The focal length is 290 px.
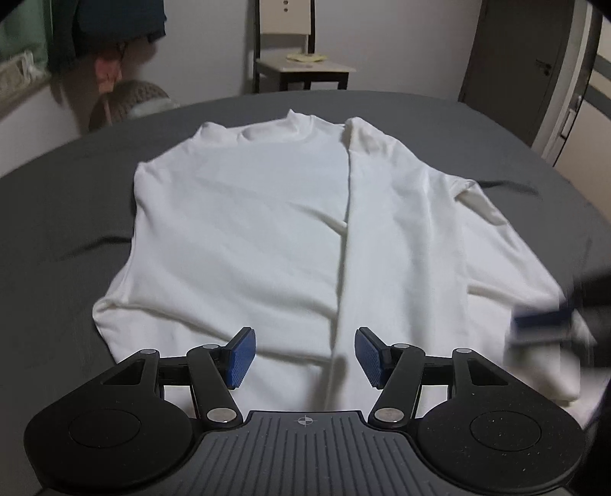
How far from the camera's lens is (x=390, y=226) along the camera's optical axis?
0.274 meters

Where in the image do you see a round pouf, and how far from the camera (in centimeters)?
(129, 102), 117.6 centimeters

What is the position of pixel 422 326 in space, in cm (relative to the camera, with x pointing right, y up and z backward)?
(8.7, -4.5, -20.3)

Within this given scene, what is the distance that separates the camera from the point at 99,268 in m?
0.218

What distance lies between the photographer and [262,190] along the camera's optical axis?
0.991 ft

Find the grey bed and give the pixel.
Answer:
(68,190)

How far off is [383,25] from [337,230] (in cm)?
209.1

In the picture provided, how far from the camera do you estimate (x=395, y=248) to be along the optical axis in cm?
25.4

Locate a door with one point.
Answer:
(515, 50)

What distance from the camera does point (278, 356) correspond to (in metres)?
0.188

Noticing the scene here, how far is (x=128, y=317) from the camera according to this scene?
19.3cm

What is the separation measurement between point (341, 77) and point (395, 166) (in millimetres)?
1223

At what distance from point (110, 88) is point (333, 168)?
1.353 m

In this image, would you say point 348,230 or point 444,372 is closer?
point 444,372

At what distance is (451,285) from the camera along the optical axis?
0.230 meters

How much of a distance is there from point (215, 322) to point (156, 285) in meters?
0.064

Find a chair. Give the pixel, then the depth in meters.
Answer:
[301, 64], 1.200 meters

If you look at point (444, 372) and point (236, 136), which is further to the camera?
point (236, 136)

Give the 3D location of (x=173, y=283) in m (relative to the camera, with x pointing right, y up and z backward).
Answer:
(-0.107, -0.014, -0.213)

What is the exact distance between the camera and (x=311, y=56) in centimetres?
131.0

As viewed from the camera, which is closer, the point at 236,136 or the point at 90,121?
the point at 236,136
